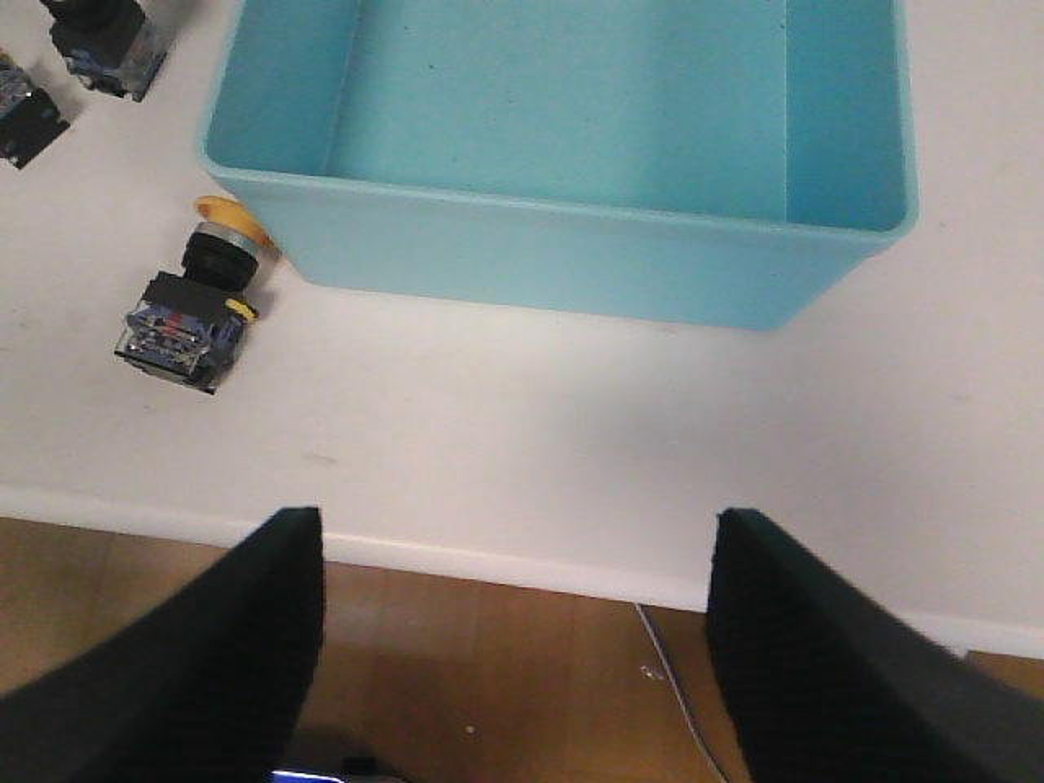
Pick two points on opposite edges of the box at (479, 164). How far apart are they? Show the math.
Physical span ~ 23.6 cm
Edges: (206, 164), (912, 164)
Span in pixels = 912 - 206 = 706 px
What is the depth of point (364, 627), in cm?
106.5
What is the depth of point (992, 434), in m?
0.350
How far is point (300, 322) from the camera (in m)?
0.364
